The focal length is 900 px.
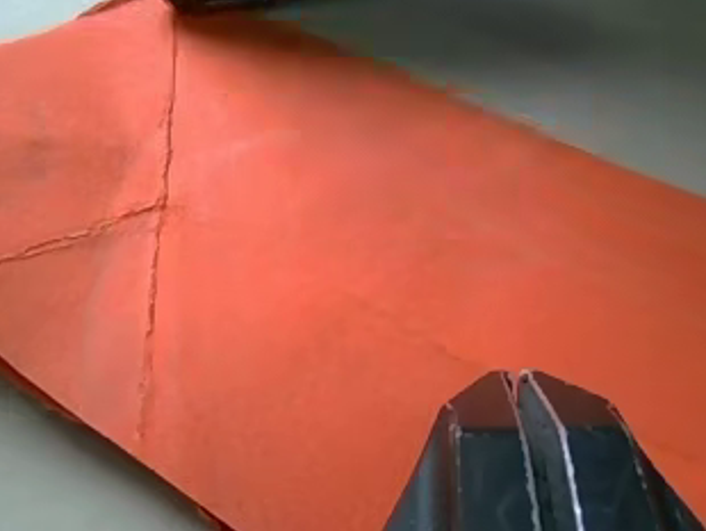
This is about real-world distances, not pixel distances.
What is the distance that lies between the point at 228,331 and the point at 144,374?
0.011 meters

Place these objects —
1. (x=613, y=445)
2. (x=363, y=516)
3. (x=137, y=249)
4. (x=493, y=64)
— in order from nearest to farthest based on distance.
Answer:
(x=613, y=445), (x=363, y=516), (x=137, y=249), (x=493, y=64)

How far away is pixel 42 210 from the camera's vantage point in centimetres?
12.2

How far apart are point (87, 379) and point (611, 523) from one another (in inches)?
2.59

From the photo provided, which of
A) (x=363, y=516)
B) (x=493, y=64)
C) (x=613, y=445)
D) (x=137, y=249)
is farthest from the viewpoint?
(x=493, y=64)

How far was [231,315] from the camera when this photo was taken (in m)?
0.111

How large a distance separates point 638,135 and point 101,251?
0.255 feet

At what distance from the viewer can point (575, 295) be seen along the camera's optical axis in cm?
10.8

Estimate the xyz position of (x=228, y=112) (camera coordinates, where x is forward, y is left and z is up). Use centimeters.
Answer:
(13.4, 1.8, 2.2)

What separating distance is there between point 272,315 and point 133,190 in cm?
2.8

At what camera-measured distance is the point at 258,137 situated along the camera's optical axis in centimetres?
13.0

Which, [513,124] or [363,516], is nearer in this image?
[363,516]

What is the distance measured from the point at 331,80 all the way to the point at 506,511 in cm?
9.3

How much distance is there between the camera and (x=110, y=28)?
150 millimetres

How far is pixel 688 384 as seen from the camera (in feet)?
0.330

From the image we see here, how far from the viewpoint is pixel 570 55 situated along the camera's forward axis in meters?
0.146

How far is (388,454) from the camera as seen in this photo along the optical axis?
9.7 cm

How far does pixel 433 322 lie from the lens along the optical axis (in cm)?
10.8

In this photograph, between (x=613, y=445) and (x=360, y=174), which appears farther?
(x=360, y=174)

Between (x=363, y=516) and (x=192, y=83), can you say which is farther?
(x=192, y=83)

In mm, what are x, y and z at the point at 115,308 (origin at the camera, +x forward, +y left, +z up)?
(112, 29, -5)

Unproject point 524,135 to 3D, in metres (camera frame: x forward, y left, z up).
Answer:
(0.134, -0.026, 0.019)
